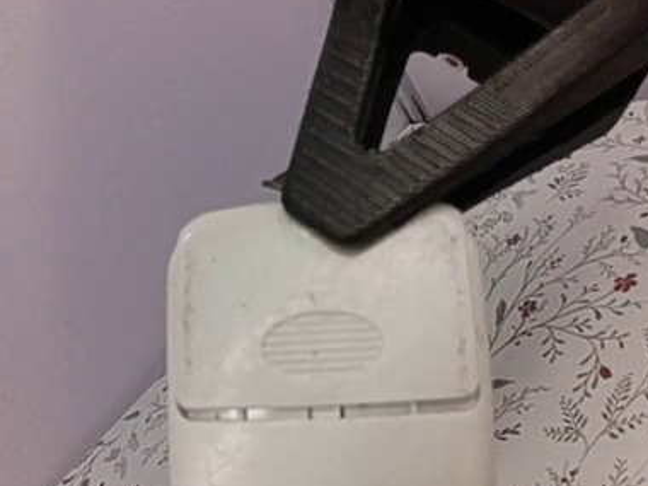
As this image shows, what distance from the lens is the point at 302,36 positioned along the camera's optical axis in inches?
30.18

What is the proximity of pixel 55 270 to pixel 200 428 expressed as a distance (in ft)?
1.869

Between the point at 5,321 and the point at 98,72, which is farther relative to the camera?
the point at 98,72

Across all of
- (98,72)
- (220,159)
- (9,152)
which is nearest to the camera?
(9,152)

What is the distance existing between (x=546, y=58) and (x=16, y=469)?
2.200ft

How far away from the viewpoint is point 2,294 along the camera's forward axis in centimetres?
55.6

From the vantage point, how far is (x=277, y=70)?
746 mm

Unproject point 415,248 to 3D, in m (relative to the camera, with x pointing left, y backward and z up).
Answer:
(-0.015, -0.098, -0.001)

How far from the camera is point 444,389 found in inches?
3.56

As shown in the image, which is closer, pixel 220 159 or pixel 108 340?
pixel 108 340

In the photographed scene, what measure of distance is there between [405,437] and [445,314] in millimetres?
21

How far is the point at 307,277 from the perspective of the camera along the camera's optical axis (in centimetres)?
9.8

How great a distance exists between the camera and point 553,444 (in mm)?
307

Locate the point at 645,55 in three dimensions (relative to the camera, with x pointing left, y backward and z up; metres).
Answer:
(-0.057, -0.090, 0.034)

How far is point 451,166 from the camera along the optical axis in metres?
0.091

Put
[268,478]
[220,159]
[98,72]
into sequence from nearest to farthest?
[268,478] < [98,72] < [220,159]

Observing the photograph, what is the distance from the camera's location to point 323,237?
0.099 meters

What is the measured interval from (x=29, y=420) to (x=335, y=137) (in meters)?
0.617

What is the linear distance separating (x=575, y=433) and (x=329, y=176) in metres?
0.281

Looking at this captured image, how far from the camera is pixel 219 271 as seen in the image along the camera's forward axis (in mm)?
99

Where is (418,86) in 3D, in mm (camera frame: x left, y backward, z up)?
(-141, -846, 236)

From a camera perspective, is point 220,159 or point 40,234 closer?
point 40,234

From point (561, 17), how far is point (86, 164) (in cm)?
59.6
